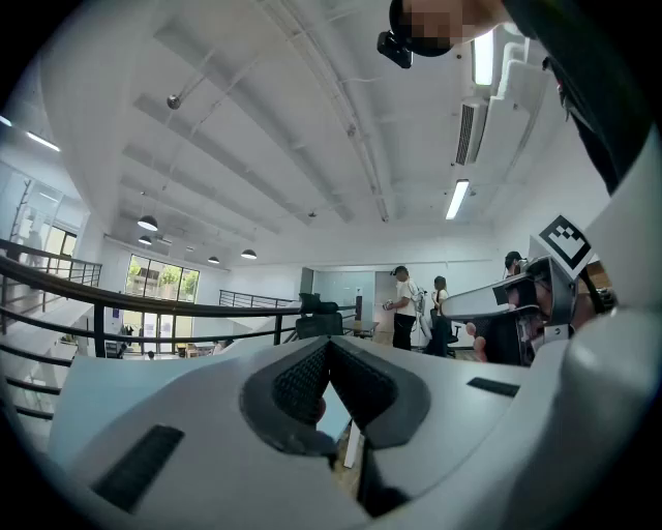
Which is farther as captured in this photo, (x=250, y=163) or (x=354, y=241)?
(x=354, y=241)

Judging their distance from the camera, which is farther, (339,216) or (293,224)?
(293,224)

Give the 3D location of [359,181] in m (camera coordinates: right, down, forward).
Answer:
(0.708, -1.780, 3.241)

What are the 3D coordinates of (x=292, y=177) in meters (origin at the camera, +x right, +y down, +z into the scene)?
(-0.828, -1.945, 3.334)

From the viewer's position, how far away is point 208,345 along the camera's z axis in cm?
516.9

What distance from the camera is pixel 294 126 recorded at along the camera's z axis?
206.0 centimetres

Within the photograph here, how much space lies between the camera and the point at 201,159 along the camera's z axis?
2531 mm

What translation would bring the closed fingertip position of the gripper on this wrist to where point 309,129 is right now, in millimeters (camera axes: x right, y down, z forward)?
(-304, -2213, 2004)

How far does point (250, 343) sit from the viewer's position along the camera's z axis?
8.298ft

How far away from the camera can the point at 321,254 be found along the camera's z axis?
514.6 centimetres

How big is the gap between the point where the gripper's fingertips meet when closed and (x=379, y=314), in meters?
6.228

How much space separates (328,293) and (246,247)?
428.5 centimetres

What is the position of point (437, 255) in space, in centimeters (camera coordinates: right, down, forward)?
(283.3, -15.0, 356.7)

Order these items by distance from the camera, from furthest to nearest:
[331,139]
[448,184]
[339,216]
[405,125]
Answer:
[339,216], [448,184], [331,139], [405,125]

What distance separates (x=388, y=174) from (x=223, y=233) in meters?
6.288

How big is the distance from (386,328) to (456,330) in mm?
2937

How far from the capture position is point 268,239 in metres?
6.339

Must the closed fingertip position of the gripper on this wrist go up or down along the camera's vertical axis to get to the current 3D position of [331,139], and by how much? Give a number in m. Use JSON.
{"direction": "up", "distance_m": 2.133}

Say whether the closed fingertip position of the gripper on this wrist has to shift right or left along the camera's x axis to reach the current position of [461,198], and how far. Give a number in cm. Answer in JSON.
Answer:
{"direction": "right", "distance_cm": 231.4}

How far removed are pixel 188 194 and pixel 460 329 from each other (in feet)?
26.390

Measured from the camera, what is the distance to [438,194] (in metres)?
2.989

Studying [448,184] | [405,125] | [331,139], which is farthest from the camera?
[448,184]

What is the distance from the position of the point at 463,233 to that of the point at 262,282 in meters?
7.056

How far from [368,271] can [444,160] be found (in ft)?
14.977

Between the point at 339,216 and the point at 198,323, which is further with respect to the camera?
the point at 198,323

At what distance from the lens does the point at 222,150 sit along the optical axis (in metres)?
2.469

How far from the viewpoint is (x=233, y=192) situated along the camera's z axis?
375.6 centimetres
